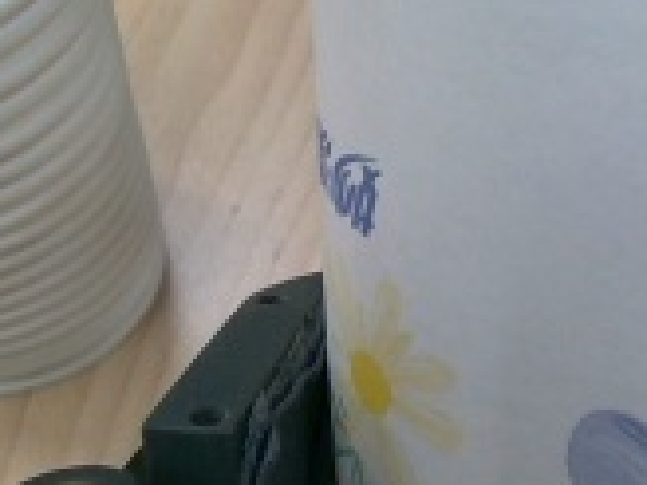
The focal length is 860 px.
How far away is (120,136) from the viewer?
17.5 cm

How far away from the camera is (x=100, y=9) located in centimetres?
15.6

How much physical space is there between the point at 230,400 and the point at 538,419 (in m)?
0.025

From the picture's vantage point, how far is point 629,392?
51 millimetres

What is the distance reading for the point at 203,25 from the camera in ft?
0.889

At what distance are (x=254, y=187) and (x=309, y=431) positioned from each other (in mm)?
164

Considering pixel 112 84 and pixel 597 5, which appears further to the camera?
pixel 112 84

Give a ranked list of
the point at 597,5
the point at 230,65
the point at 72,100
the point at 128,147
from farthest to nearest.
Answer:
the point at 230,65, the point at 128,147, the point at 72,100, the point at 597,5

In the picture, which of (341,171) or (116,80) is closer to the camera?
(341,171)

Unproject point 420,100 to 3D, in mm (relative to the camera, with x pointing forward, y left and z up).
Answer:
(52, -6, 9)

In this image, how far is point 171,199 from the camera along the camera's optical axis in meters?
0.233

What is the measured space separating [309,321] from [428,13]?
0.038 m

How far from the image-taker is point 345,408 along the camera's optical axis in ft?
0.225

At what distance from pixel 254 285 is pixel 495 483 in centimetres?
16.3

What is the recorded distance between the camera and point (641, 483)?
0.173ft

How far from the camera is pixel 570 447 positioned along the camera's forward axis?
0.053m

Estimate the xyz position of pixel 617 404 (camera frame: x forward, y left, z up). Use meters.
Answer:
(0.051, -0.019, -0.010)
